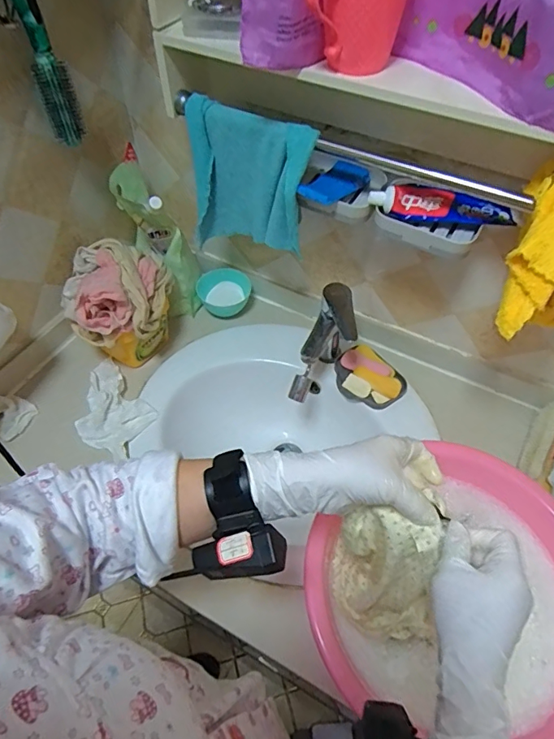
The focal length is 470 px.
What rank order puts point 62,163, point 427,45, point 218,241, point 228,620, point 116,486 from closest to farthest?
point 116,486
point 427,45
point 228,620
point 62,163
point 218,241

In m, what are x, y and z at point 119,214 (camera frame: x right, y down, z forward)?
(-0.276, -0.270, 0.825)

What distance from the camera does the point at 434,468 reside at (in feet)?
1.400

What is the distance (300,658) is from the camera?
0.579 metres

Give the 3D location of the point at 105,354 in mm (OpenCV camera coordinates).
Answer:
(-305, -27, 838)

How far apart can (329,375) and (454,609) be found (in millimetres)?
503

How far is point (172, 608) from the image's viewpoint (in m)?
1.263

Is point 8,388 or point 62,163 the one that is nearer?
point 62,163

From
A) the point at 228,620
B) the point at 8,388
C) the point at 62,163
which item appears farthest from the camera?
the point at 8,388

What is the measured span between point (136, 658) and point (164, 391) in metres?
0.530

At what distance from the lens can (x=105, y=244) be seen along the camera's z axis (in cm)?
73.2

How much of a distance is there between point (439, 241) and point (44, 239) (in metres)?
0.591

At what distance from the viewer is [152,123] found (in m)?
0.783

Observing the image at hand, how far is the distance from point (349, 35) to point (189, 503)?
0.463 metres

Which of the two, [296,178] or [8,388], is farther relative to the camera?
[8,388]

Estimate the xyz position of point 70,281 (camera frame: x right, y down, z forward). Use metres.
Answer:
(-0.318, -0.136, 0.726)

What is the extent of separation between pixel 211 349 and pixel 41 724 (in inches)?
25.83

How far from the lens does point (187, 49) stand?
56.9cm

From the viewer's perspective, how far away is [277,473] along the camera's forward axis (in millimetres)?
366

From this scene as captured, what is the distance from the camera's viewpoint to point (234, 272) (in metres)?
0.894

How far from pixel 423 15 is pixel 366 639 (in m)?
0.677

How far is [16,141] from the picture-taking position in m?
0.628

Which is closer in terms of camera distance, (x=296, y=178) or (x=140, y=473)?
(x=140, y=473)
